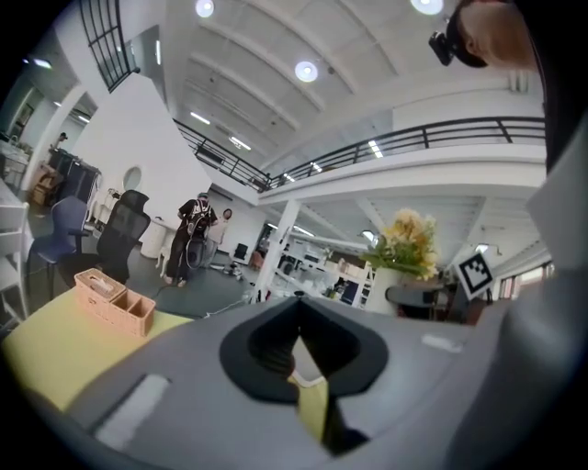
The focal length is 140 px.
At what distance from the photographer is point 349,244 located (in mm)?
1854

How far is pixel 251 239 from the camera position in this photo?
20.128ft

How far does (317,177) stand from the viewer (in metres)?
2.705

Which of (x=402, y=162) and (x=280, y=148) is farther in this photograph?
(x=280, y=148)

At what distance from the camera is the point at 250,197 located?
4.952 metres

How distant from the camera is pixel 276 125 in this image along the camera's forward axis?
206.09 inches

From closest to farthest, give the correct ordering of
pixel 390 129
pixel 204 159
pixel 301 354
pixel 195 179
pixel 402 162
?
1. pixel 301 354
2. pixel 402 162
3. pixel 195 179
4. pixel 390 129
5. pixel 204 159

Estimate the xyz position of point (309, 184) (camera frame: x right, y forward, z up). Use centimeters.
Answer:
(28.3, 292.4, 99.2)

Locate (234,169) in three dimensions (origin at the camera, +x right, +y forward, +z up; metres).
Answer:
(-2.354, 4.810, 2.345)

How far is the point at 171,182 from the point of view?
7.522ft

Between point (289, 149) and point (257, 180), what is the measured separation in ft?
6.185

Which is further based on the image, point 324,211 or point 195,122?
point 195,122

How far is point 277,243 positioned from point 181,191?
2.470 m

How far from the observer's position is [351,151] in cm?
288.8

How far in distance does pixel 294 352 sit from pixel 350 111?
210.28 inches

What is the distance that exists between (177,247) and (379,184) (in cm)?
313.0

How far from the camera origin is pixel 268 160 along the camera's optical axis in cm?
677.0

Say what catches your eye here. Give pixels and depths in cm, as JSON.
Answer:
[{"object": "flower", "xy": [409, 241], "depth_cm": 20.2}]
